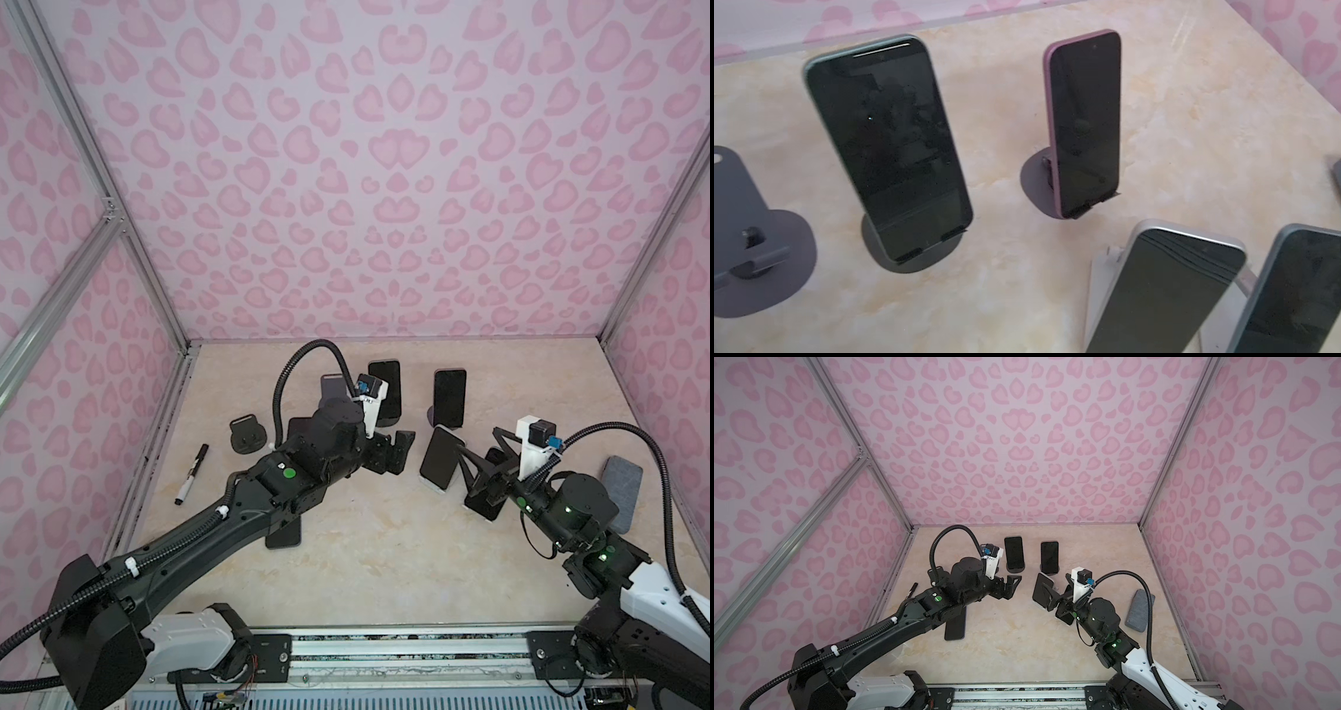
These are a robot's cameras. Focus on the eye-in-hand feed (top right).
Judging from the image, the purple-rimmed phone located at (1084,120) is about 15cm long.
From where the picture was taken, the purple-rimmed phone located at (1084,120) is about 32cm away.
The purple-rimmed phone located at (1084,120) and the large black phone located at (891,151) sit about 14cm from each other.
